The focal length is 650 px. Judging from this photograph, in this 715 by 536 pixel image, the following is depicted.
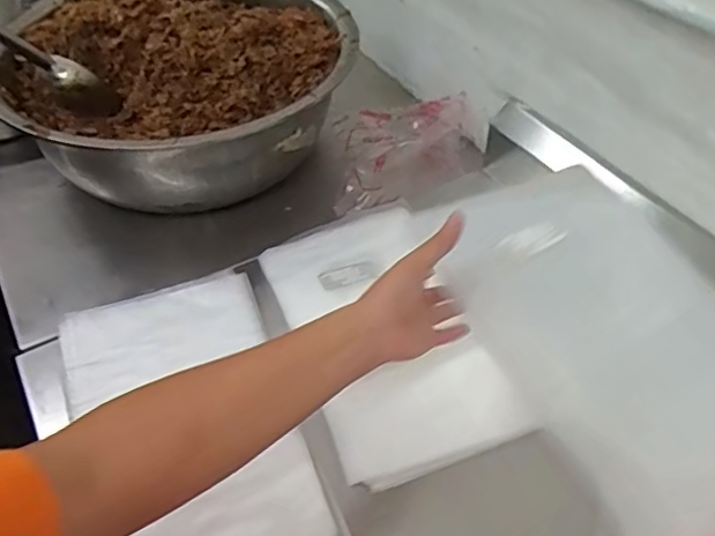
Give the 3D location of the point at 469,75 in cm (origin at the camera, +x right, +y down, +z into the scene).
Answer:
(16.6, -28.4, 99.9)

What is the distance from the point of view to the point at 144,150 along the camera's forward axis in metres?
0.774

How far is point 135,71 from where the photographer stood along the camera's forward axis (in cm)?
98.0

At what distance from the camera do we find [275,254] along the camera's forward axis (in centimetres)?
81.5

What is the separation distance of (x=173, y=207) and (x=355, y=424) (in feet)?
1.446

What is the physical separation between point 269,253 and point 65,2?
21.61 inches

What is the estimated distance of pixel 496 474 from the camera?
0.619m

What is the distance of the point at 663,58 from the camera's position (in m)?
0.673

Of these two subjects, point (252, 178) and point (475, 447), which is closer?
point (475, 447)

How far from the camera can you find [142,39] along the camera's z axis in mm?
975

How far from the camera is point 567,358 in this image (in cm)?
60.5

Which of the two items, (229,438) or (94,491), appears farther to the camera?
(229,438)

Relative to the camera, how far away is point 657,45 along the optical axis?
67.7cm

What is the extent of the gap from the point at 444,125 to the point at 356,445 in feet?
1.858

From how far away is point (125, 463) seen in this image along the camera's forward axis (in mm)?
385

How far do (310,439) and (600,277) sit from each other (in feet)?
0.987

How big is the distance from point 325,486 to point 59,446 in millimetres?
281

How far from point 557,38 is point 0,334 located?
87.4cm

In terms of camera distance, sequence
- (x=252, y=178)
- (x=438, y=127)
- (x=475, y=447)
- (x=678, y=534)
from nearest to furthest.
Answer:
(x=678, y=534) → (x=475, y=447) → (x=252, y=178) → (x=438, y=127)

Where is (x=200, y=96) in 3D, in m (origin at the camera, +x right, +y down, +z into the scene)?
(-0.223, -0.240, 0.934)

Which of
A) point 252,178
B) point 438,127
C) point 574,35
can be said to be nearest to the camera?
point 574,35

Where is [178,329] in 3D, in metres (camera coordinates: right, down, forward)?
(-0.210, 0.074, 0.753)

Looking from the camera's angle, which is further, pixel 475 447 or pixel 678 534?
pixel 475 447
